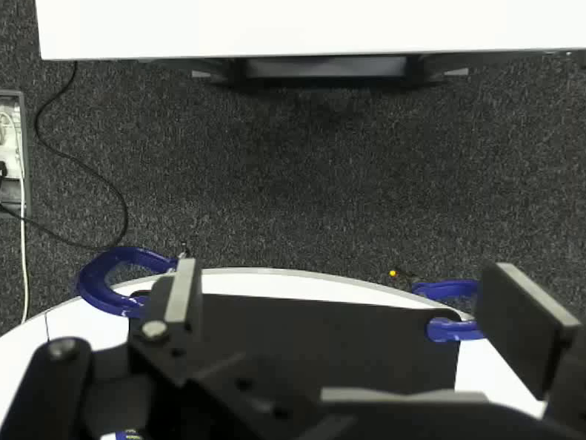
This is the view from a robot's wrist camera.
> Depth of the surface at x=567, y=169 from the viewer?
A. 4.1 metres B. 1.3 metres C. 0.7 metres D. 2.3 metres
B.
> Let me know the depth of the surface at x=513, y=189.
A. 1.3 metres B. 2.6 metres
A.
> The surface at x=396, y=251 to the surface at x=32, y=65, how far?
A. 1.1 metres B. 3.6 metres C. 1.9 metres D. 6.6 metres
A.
> how far is the surface at x=567, y=169 from the surface at x=32, y=194 in real life
A. 13.5 metres B. 6.3 metres C. 1.4 metres D. 2.9 metres
C.
> For this image, determine the depth of the surface at x=396, y=251.
A. 0.9 metres B. 1.3 metres
B.
> Can you tell how far the surface at x=32, y=194 is from the camera?
A. 3.5 metres B. 1.3 metres C. 0.8 metres D. 2.2 metres
B.
> Give the depth of the surface at x=32, y=65 relative to the camera.
A. 0.3 metres B. 1.2 metres C. 0.7 metres D. 2.4 metres
B.
